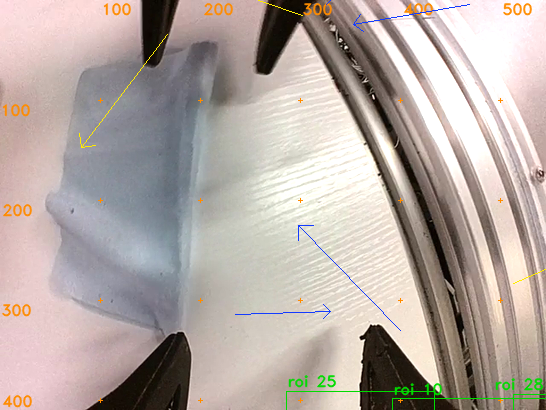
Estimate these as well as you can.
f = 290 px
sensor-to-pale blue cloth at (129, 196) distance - 0.124 m
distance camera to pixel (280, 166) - 0.131 m
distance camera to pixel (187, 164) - 0.128 m
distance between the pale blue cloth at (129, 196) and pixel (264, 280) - 0.072 m
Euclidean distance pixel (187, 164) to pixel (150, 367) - 0.087 m
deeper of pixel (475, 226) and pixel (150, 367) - Pixel (475, 226)
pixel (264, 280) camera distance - 0.122 m
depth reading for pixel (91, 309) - 0.113 m
